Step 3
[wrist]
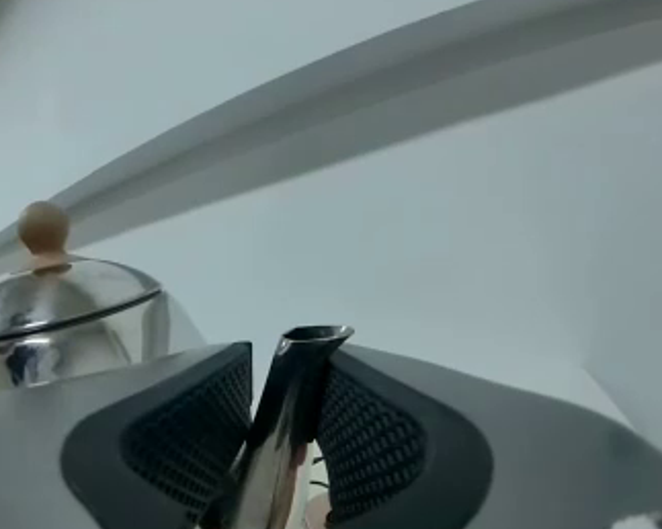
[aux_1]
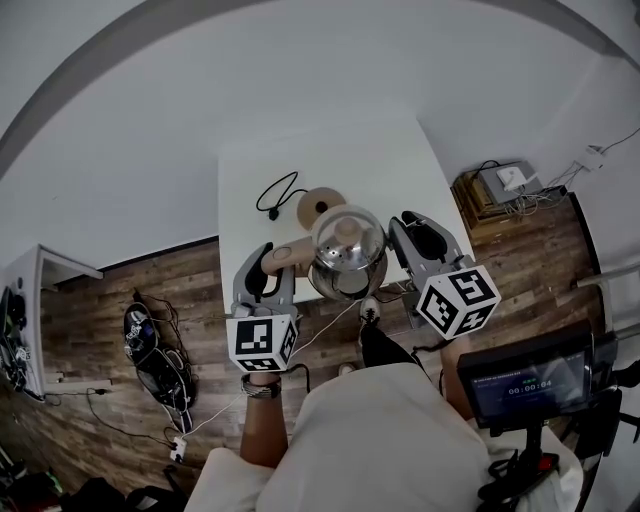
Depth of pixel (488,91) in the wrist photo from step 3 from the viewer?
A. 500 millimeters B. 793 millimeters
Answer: A. 500 millimeters
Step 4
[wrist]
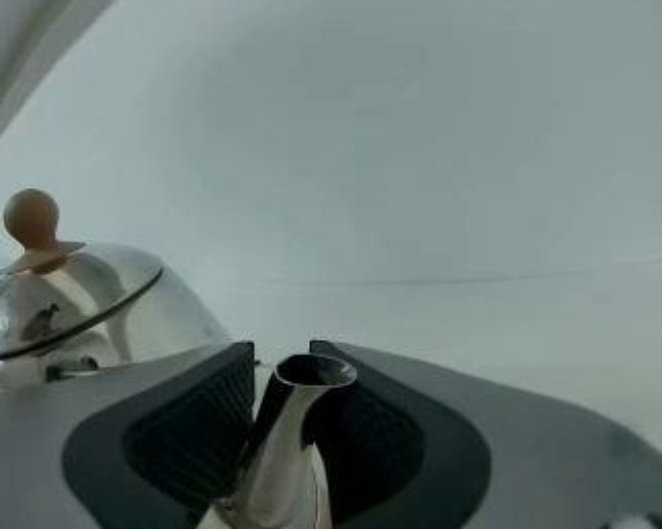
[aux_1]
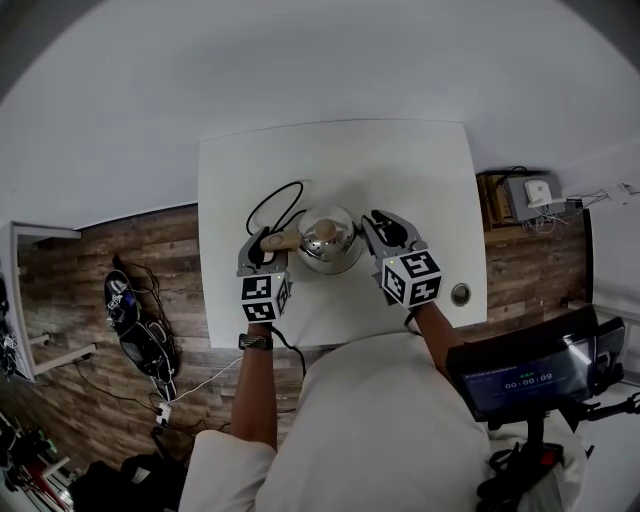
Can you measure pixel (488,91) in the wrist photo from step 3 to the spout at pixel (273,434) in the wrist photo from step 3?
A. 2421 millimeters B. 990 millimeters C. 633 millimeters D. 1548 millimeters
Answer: C. 633 millimeters
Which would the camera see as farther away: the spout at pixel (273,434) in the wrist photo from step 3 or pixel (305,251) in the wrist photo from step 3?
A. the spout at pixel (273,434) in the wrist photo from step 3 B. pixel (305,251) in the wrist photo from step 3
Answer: B. pixel (305,251) in the wrist photo from step 3
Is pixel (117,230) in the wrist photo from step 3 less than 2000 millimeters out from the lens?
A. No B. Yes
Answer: B. Yes
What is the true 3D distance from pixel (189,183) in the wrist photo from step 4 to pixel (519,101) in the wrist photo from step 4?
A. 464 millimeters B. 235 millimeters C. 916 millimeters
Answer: A. 464 millimeters
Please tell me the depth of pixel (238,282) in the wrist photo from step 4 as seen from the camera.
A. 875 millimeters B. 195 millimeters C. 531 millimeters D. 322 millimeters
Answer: C. 531 millimeters
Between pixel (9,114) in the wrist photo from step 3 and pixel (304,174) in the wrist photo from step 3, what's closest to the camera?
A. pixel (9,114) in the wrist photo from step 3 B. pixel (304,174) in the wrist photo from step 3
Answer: B. pixel (304,174) in the wrist photo from step 3
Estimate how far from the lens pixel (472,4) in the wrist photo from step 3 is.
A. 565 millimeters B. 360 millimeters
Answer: B. 360 millimeters
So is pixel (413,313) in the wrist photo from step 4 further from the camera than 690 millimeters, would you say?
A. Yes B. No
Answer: B. No
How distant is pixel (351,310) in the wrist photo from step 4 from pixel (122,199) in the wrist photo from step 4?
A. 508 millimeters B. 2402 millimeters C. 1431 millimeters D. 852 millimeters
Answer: A. 508 millimeters
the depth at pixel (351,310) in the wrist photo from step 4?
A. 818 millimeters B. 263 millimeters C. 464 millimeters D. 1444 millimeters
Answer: C. 464 millimeters
